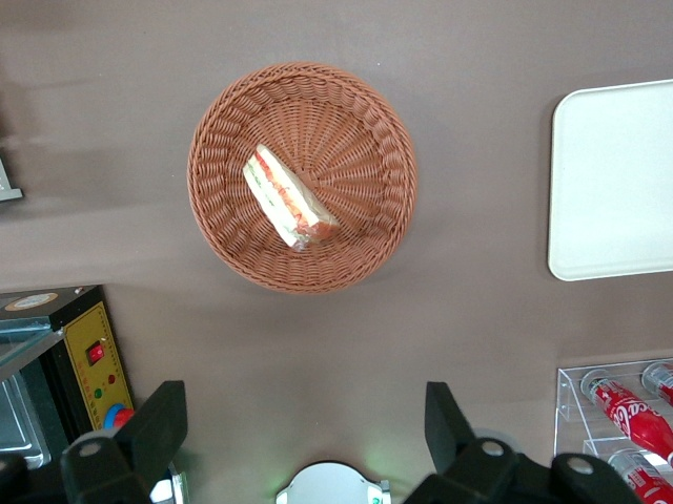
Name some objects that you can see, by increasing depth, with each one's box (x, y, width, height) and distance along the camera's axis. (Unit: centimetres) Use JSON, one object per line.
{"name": "wrapped sandwich", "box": [243, 144, 96, 106], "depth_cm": 46.3}
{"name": "black yellow toaster oven", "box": [0, 286, 132, 181], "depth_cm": 51.7}
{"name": "red soda bottle", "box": [580, 370, 93, 94], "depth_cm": 52.7}
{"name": "brown wicker basket", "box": [188, 63, 228, 230], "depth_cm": 54.0}
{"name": "red soda bottle", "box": [608, 448, 65, 56], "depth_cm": 55.4}
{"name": "white tray", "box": [548, 80, 125, 200], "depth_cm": 57.8}
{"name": "clear plastic bin", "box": [554, 358, 119, 125], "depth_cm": 68.2}

